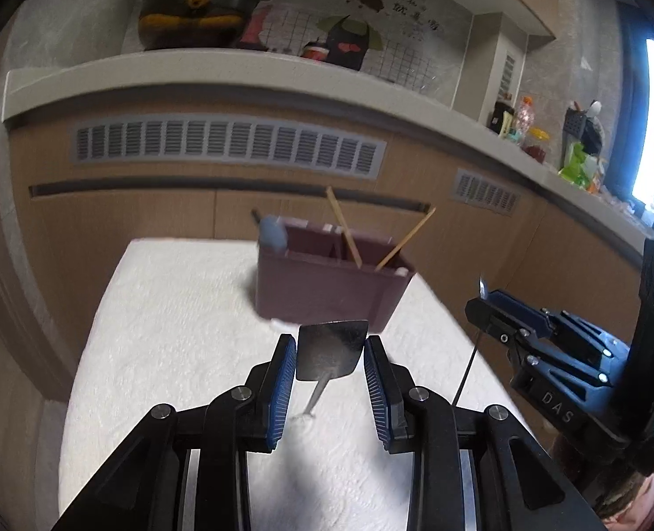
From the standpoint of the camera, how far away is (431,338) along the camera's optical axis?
376 millimetres

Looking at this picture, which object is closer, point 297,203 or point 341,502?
point 341,502

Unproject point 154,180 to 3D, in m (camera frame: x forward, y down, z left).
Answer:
(0.381, -0.147, 0.295)

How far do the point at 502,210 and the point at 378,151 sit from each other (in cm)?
43.6

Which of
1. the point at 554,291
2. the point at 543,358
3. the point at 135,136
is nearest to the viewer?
the point at 543,358

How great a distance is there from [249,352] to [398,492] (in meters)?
0.219

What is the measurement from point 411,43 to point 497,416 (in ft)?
4.005

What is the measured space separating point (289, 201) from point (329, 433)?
1.253 feet

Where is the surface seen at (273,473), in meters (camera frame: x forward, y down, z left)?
(0.180, 0.179, 0.046)

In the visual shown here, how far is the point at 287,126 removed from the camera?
39.7cm

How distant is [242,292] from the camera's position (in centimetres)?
36.9

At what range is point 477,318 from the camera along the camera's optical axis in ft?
0.509

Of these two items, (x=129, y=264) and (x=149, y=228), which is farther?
(x=149, y=228)

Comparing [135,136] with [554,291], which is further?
[554,291]

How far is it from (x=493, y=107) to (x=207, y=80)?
1.070 m

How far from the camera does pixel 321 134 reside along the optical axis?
1.378 ft

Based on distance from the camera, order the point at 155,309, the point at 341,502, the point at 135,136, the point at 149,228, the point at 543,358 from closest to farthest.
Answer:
the point at 543,358
the point at 341,502
the point at 155,309
the point at 135,136
the point at 149,228

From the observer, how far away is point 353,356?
12.2 cm

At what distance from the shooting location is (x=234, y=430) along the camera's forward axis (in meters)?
0.061

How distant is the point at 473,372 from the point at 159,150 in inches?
23.45

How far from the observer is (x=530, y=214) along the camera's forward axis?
0.657 m

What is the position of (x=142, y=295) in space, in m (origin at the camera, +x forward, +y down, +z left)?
(0.307, 0.041, 0.252)

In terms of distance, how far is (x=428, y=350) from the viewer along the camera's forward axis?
0.353m
